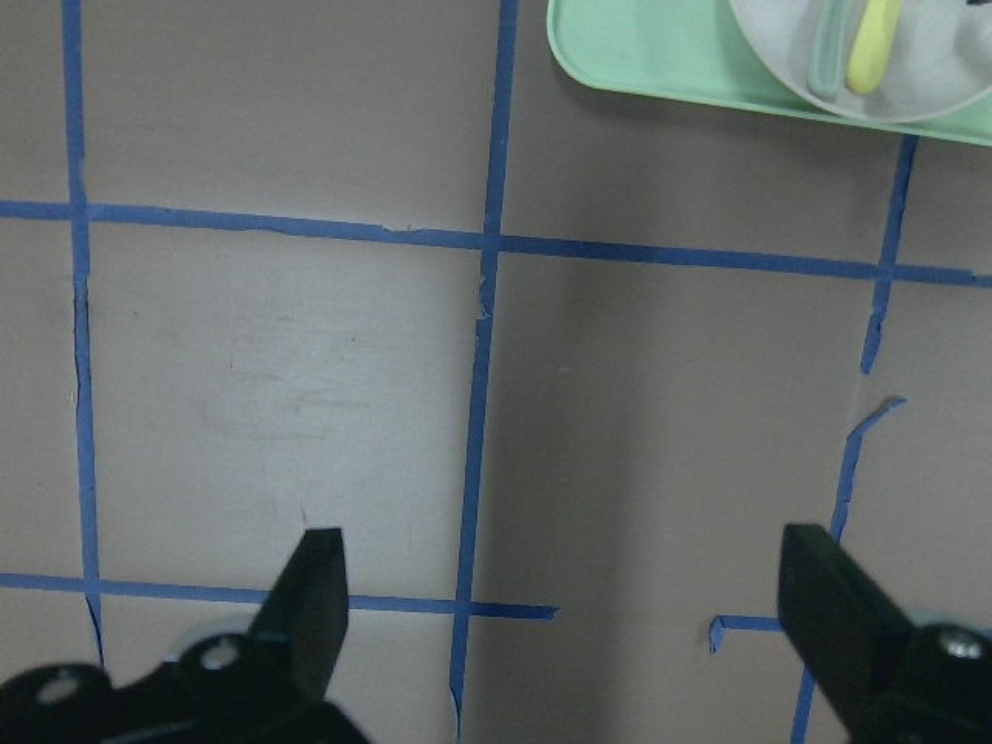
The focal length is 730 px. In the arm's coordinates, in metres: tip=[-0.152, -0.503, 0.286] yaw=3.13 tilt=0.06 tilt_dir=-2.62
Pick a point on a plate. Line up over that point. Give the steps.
Plate: pixel (938, 73)
Where the gripper would land: (515, 350)
Error right in the picture: about 0.239 m
Error up in the picture: about 0.155 m
Picture right, in the arm's axes = (cos(yaw), sin(yaw)) = (cos(3.13), sin(3.13)) = (-1.000, 0.012)
Picture up, in the arm's axes = (-sin(yaw), cos(yaw)) = (-0.012, -1.000)
Move = error right * picture right + error up * picture up = 0.239 * (-1.000, 0.012) + 0.155 * (-0.012, -1.000) = (-0.241, -0.152) m
Goal = tip + move = (-0.152, -0.503) + (-0.241, -0.152) = (-0.393, -0.655) m
Distance to move = sqrt((-0.241)^2 + (-0.152)^2) = 0.285 m
Lined up before moving (within 0.02 m)? 0.285 >= 0.02, so no
